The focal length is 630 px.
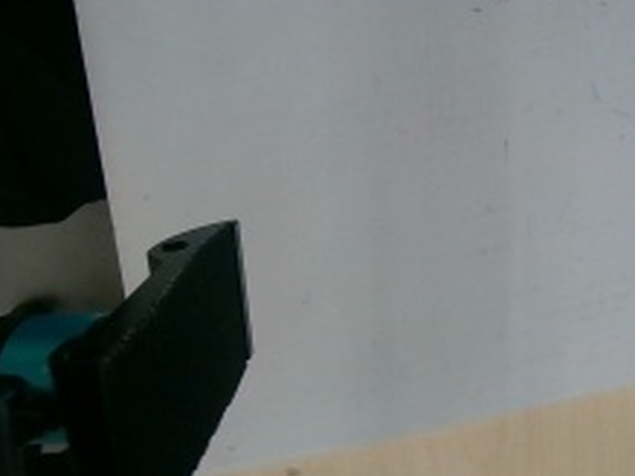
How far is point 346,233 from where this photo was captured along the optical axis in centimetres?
39.0

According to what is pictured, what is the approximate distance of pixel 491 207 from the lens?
0.395 m

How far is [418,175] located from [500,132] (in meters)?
0.060

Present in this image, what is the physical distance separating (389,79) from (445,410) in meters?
0.219

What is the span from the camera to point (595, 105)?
1.275ft

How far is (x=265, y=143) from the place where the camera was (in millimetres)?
377

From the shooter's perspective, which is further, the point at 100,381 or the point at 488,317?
the point at 488,317

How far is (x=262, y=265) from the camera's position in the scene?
389 mm

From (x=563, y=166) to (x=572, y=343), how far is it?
0.124m

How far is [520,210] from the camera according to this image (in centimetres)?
39.7

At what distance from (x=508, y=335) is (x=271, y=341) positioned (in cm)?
15.6

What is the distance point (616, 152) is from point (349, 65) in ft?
0.616

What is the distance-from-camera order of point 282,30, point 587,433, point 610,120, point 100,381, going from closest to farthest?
point 100,381 < point 282,30 < point 610,120 < point 587,433

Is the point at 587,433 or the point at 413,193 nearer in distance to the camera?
the point at 413,193

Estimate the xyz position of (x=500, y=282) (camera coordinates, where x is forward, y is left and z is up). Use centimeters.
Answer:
(40.4, -12.1, -3.0)

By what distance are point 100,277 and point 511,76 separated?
83.6cm

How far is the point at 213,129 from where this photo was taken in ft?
1.223

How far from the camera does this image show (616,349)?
1.381 ft

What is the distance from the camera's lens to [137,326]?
2.94 inches

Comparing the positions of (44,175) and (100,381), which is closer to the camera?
(100,381)

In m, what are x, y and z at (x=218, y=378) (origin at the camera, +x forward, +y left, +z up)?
(0.096, 0.014, -0.020)

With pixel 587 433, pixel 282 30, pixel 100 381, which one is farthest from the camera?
pixel 587 433

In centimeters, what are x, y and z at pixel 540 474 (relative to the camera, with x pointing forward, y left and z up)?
(45.3, -16.6, -17.7)
